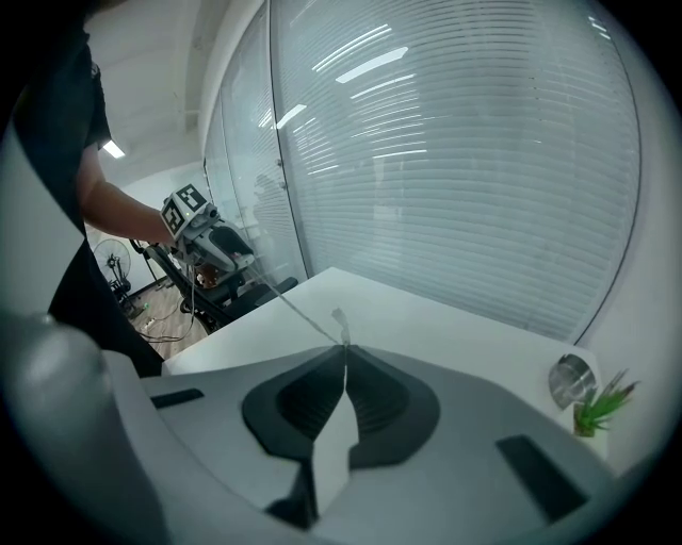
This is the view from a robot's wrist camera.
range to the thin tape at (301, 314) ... 14.9 in
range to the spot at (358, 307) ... 14.8 in
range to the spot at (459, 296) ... 14.6 in
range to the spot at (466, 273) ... 13.3 in
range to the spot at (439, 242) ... 14.2 in
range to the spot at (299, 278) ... 37.5 in
